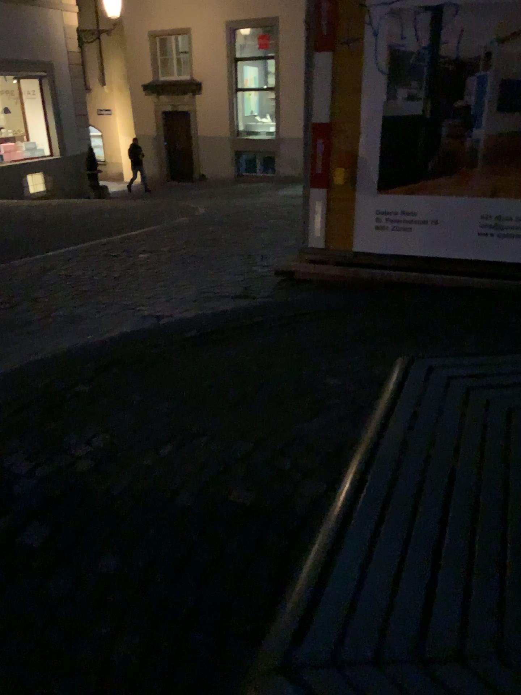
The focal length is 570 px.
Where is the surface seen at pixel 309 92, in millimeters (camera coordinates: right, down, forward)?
(396, -1963, 4516)

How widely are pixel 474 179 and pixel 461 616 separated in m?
3.83

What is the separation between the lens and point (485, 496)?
4.72 feet

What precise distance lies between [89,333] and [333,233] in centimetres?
225

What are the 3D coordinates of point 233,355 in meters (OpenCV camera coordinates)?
(-0.15, 0.09, 3.33)

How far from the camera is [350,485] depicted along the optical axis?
1.47 metres

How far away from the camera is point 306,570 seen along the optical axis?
118 cm

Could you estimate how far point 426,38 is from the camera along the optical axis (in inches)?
161

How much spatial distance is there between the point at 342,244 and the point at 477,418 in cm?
329

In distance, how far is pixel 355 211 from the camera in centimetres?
468

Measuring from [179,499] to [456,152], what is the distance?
3.47m

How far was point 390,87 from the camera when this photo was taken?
4281 millimetres

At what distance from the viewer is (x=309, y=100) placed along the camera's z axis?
4543 mm

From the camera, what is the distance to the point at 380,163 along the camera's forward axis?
450 centimetres

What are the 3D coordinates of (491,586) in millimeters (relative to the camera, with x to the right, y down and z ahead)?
(483, 514, 1187)

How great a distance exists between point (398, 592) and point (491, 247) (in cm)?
373

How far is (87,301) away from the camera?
4.72 meters
